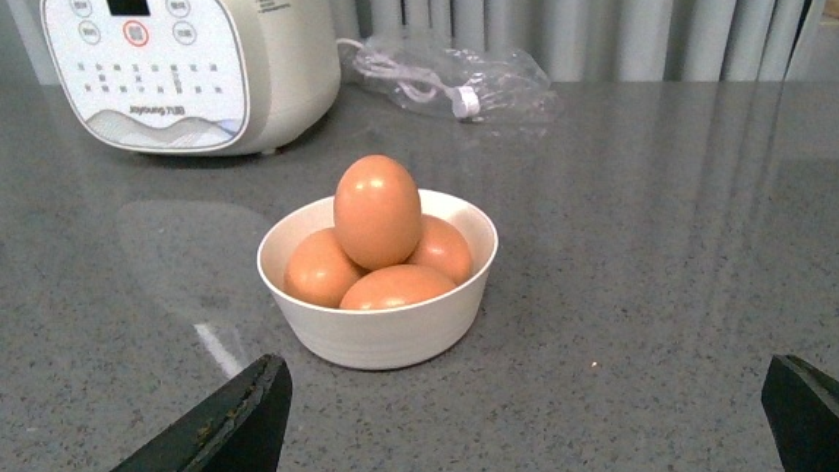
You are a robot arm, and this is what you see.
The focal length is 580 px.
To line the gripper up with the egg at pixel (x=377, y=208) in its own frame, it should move 0.051 m to the left and 0.052 m down.
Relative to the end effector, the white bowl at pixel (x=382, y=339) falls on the left.
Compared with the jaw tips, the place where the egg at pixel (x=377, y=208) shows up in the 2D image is higher.
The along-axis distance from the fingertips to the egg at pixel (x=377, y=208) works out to 0.164 m.
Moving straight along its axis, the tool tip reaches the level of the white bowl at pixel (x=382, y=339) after 0.122 m.
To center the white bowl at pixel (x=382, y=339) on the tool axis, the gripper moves 0.046 m to the left and 0.094 m down.
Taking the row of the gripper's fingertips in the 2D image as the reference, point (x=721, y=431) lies below it.
